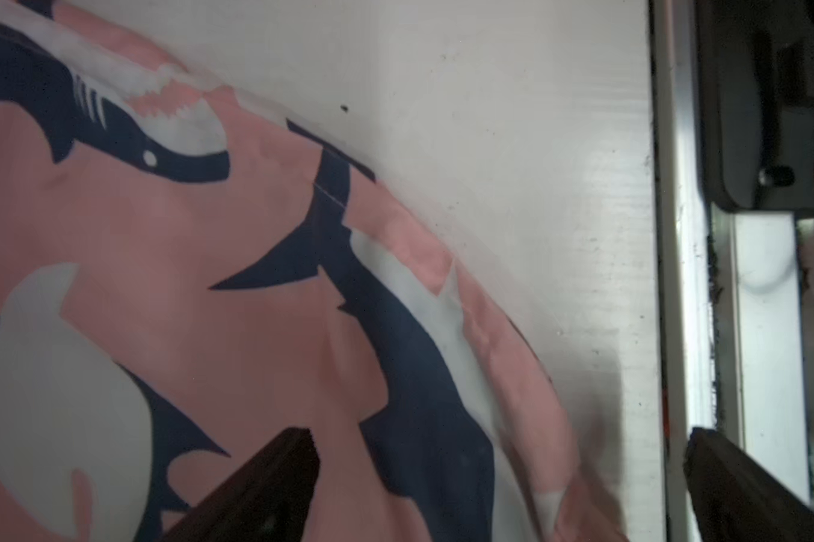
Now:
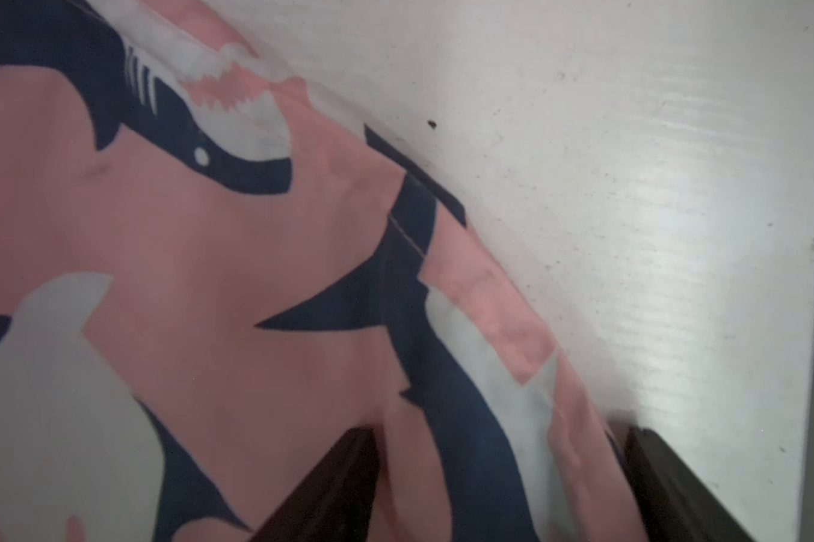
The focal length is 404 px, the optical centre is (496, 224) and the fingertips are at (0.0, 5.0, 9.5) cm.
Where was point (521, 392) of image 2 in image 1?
[437, 300]
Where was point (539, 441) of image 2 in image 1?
[456, 335]
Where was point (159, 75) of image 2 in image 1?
[105, 95]
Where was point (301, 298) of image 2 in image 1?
[249, 261]
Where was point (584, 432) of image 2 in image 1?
[487, 317]
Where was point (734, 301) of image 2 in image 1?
[594, 213]
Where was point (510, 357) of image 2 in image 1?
[423, 274]
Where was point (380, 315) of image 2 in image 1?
[316, 259]
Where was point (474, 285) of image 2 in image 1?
[387, 223]
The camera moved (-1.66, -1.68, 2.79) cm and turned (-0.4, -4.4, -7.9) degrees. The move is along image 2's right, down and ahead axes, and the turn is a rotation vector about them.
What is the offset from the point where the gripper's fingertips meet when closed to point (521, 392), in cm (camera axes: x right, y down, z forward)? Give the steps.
Same point in image 1: (437, 300)
Lens distortion: small
Corrected for the turn = (437, 300) rotated by (0.4, 4.4, 7.9) degrees = (459, 290)
Shift in y = 290 - 392 = -102 px
Pixels from centre = 290 - 224 = 66 px
Depth = (focal length × move down - pixels from centre × move ahead) / shift = (404 × (-1.68) - 66 × 2.79) / (-102) = (-678.72 - 184.14) / (-102) = -862.86 / (-102) = 8.5 cm
Right of the camera ≈ 0.5 cm
Down from the camera ≈ 3.3 cm
Offset = (right, down, depth) - fingertips = (0.5, 3.3, 8.5) - (0.0, 5.0, 9.5) = (0.5, -1.7, -1.0) cm
Between the fingers? no
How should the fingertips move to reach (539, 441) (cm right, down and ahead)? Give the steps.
Same point in image 1: (456, 335)
Lens distortion: small
Corrected for the turn = (456, 335) rotated by (0.4, 4.4, 7.9) degrees = (473, 327)
Shift in y = 327 - 441 = -114 px
Pixels from centre = 327 - 224 = 103 px
Depth = (focal length × move down - pixels from centre × move ahead) / shift = (404 × (-1.68) - 103 × 2.79) / (-114) = (-678.72 - 287.37) / (-114) = -966.09 / (-114) = 8.5 cm
Right of the camera ≈ 0.9 cm
Down from the camera ≈ 4.3 cm
Offset = (right, down, depth) - fingertips = (0.9, 4.3, 8.5) - (0.0, 5.0, 9.5) = (0.9, -0.7, -1.0) cm
Between the fingers? maybe
